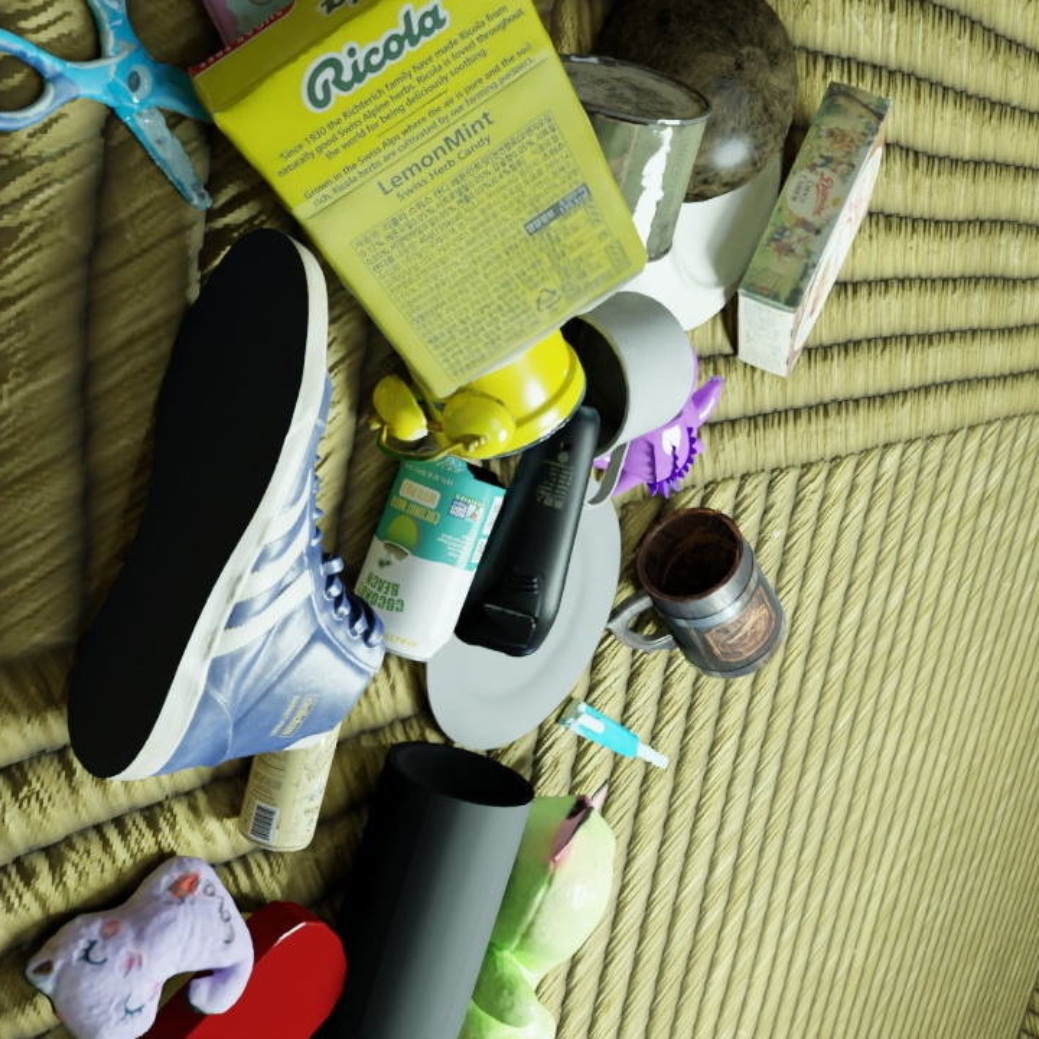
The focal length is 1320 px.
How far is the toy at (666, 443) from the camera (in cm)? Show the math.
Edges: (721, 376), (649, 493)
Real size parallel to the image plane ≈ 8.3 cm
Apparent size = √((721 − 649)² + (493 − 376)²) = 137 px
Depth = focal length × real size / apparent size = 1320 × 8.3 / 137 = 80.0 cm
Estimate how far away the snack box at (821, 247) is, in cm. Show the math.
Edges: (870, 93), (752, 366)
Real size parallel to the image plane ≈ 19.0 cm
Apparent size = √((870 − 752)² + (366 − 93)²) = 297 px
Depth = focal length × real size / apparent size = 1320 × 19.0 / 297 = 84.4 cm
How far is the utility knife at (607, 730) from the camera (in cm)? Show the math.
Edges: (565, 709), (664, 768)
Real size parallel to the image plane ≈ 8.3 cm
Apparent size = √((664 − 565)² + (768 − 709)²) = 115 px
Depth = focal length × real size / apparent size = 1320 × 8.3 / 115 = 95.3 cm
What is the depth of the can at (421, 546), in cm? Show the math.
Edges: (461, 459), (388, 651)
Real size parallel to the image plane ≈ 10.5 cm
Apparent size = √((461 − 388)² + (651 − 459)²) = 205 px
Depth = focal length × real size / apparent size = 1320 × 10.5 / 205 = 67.6 cm
